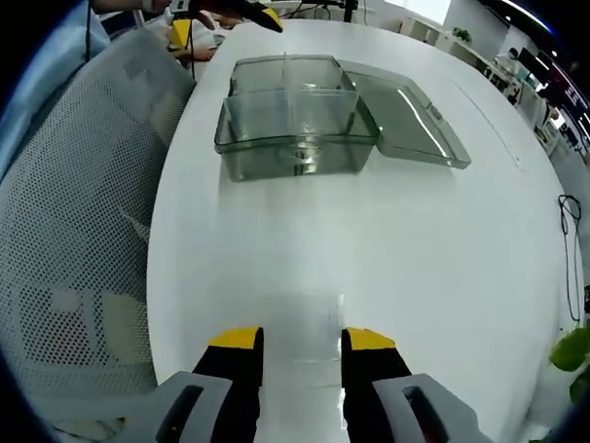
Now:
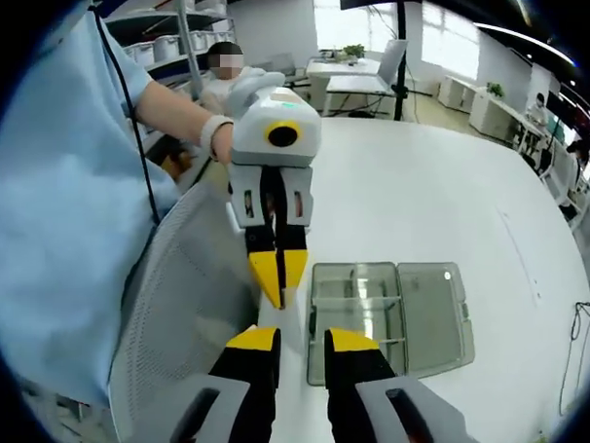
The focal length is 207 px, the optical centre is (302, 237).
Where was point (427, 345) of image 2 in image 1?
[399, 129]
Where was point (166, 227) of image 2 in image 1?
[97, 61]
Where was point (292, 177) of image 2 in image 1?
out of view
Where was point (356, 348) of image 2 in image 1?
on the gripper
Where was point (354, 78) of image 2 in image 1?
out of view
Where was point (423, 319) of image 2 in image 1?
[383, 106]
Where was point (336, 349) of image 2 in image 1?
on the gripper
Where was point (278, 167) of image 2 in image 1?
out of view
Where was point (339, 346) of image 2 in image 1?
on the gripper
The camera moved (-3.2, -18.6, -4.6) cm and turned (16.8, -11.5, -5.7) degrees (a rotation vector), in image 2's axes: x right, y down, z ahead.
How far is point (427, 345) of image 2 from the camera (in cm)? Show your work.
Same point in image 1: (399, 129)
Lens distortion: too large to triangulate
Depth by eye ≈ 20.8 cm
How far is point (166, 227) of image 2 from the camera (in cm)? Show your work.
Same point in image 1: (97, 61)
Lens distortion: too large to triangulate
Depth by eye ≈ 21.7 cm
